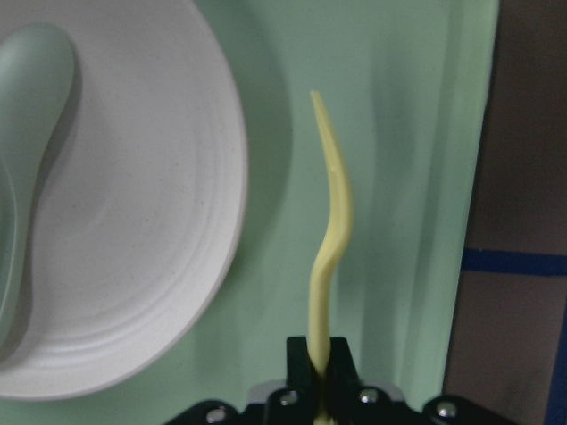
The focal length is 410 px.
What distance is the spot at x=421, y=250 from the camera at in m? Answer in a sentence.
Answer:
I'd estimate 0.186 m.
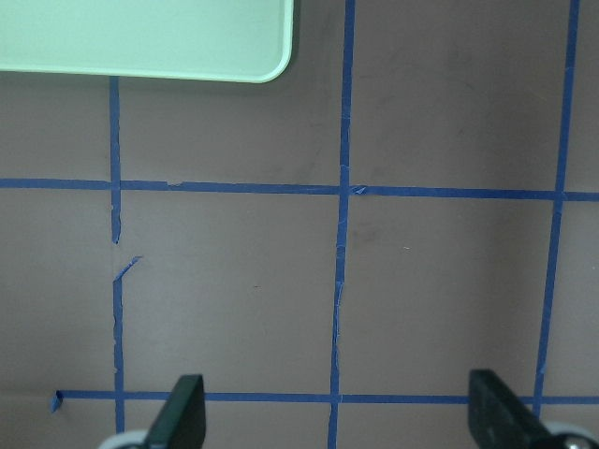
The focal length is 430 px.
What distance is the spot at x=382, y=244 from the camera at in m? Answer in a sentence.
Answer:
I'd estimate 0.486 m.
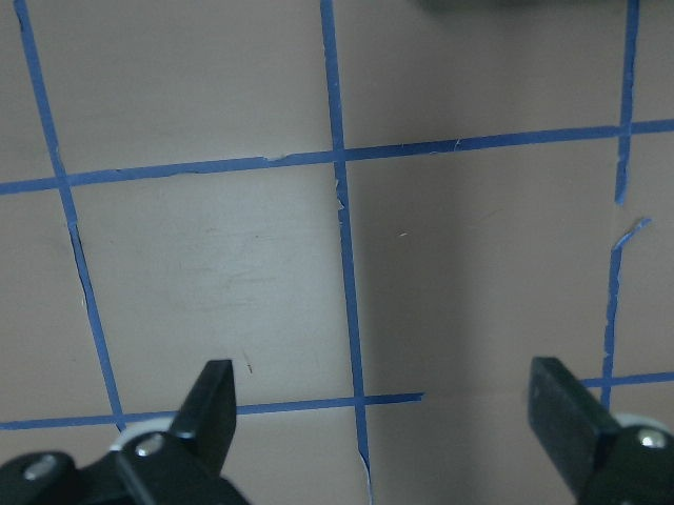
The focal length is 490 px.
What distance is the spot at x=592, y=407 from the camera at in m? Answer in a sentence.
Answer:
I'd estimate 0.113 m.
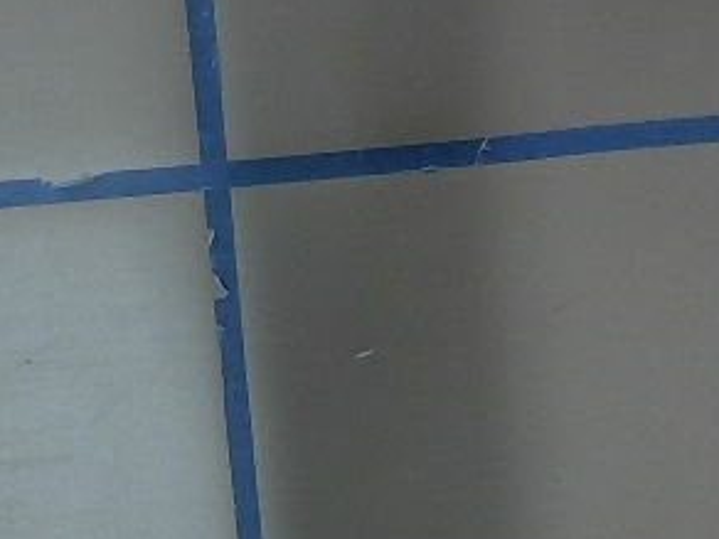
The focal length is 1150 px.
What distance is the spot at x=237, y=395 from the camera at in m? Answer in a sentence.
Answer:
I'd estimate 0.444 m.
